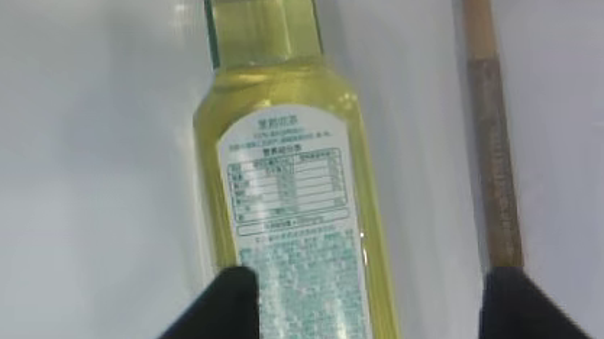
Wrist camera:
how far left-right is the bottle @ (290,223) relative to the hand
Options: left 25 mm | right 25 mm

left 25 mm

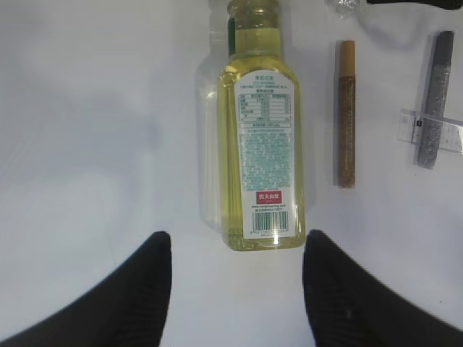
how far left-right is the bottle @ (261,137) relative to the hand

Right 17 mm.

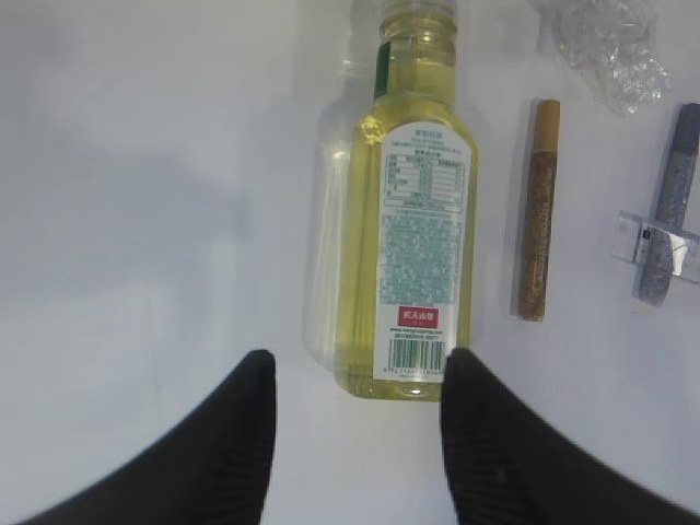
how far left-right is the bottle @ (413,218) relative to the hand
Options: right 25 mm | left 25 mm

right 25 mm

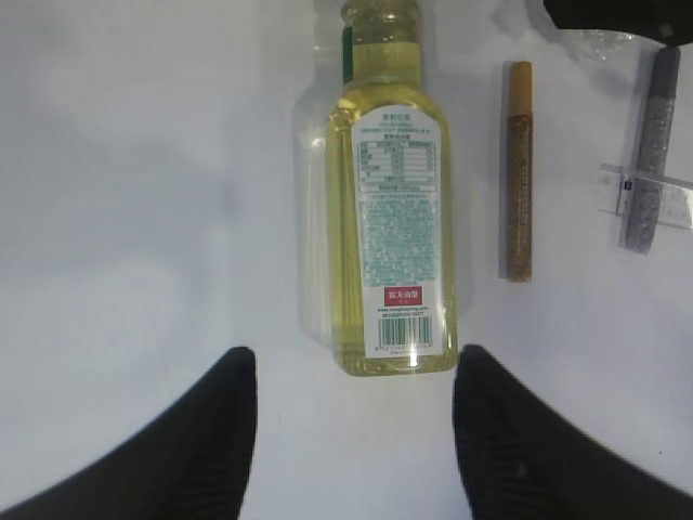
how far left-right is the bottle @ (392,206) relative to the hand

Right 18 mm.

